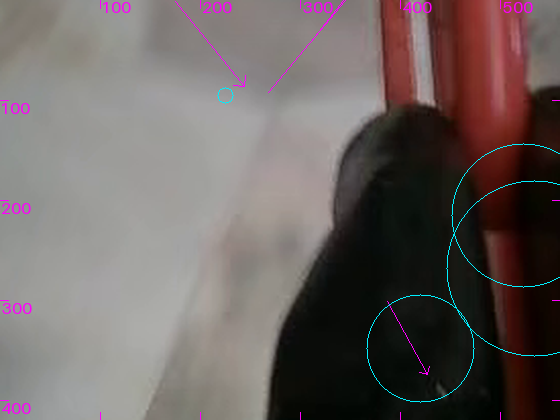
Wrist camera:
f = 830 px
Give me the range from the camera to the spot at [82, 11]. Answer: ~36.5 inches
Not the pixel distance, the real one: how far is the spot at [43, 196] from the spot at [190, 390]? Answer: ~9.8 inches
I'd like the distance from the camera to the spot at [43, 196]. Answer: ~33.1 inches
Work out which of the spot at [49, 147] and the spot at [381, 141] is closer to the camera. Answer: the spot at [381, 141]
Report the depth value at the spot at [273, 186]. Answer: ~32.9 inches
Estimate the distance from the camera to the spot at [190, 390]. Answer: ~29.6 inches
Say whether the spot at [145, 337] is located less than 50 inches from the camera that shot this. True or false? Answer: true
